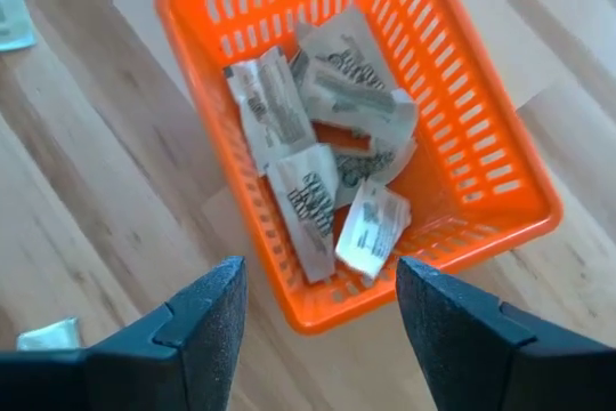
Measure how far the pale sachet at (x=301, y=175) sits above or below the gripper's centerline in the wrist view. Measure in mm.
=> up: 6mm
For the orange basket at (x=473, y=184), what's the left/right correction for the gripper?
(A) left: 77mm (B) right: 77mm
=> (B) right: 77mm
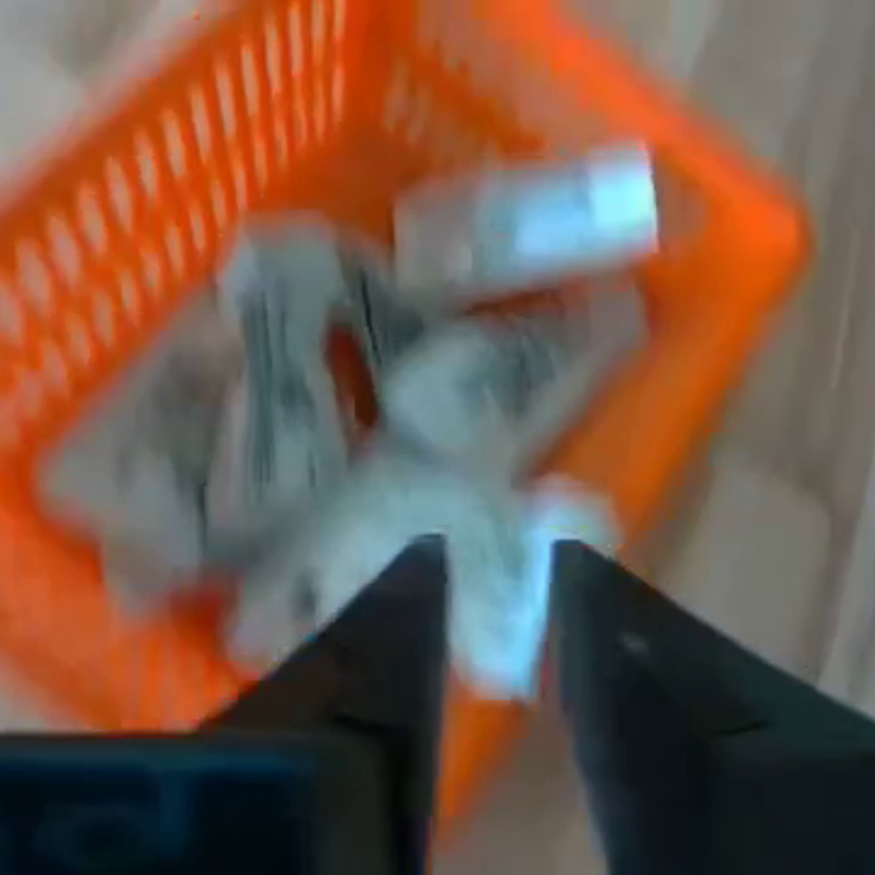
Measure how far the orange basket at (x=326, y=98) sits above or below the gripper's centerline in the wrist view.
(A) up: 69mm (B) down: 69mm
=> (A) up: 69mm
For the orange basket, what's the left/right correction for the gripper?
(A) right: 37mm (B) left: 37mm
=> (B) left: 37mm
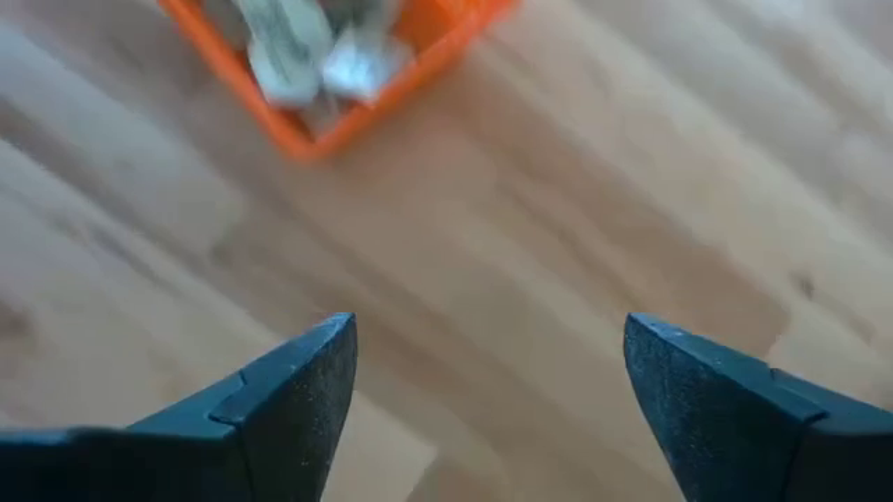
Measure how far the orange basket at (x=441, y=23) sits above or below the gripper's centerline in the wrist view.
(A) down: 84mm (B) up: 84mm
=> (B) up: 84mm
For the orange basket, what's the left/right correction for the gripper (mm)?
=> left: 16mm
